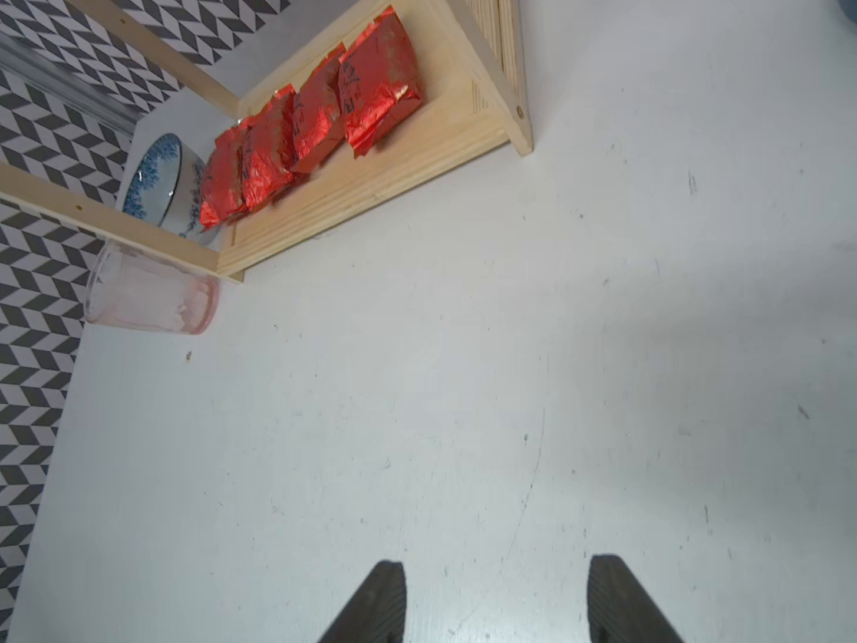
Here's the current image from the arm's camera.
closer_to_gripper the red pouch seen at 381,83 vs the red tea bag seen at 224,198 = red pouch
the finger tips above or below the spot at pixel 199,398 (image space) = below
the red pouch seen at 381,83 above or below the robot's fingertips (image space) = above
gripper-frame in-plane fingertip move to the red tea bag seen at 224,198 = left 21.6 cm and up 4.0 cm
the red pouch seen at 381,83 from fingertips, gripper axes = left 5.6 cm, up 11.4 cm and forward 22.8 cm
